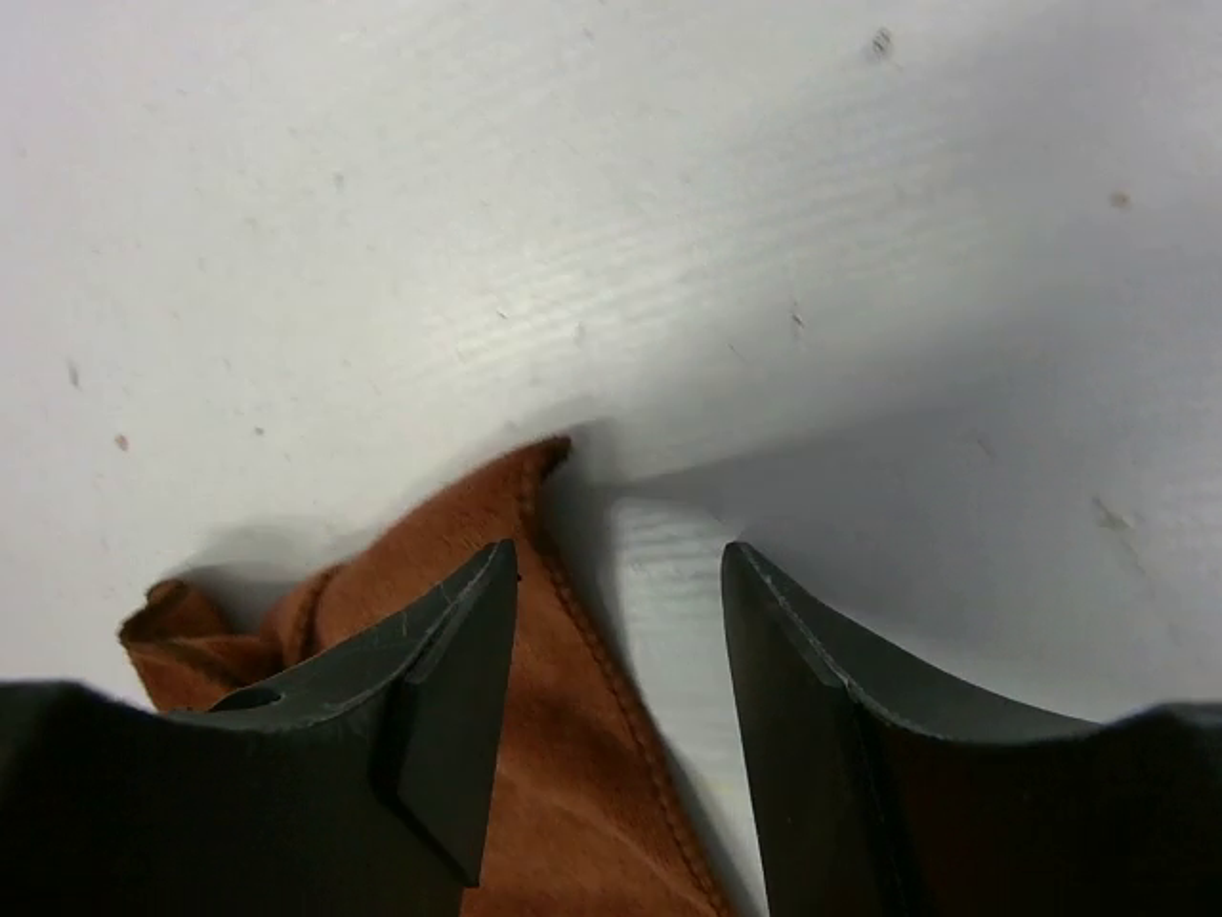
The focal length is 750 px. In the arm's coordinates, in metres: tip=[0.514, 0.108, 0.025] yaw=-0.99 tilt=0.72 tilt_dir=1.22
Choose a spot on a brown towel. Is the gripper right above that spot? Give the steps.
Brown towel: at (592, 839)
Where the gripper would land: (646, 539)
Offset right in the image: about -0.017 m
Offset up in the image: about -0.091 m
Image right, in the arm's axes = (cos(yaw), sin(yaw)) = (cos(-0.99), sin(-0.99)) = (0.549, -0.836)
Image up, in the arm's axes = (-sin(yaw), cos(yaw)) = (0.836, 0.549)
Move = offset right * image right + offset up * image up = -0.017 * (0.549, -0.836) + (-0.091) * (0.836, 0.549) = (-0.085, -0.036) m
New position = tip + move = (0.514, 0.108) + (-0.085, -0.036) = (0.429, 0.072) m
Distance to move = sqrt((-0.085)^2 + (-0.036)^2) = 0.092 m
Lined up (within 0.02 m)? 0.092 >= 0.02, so no
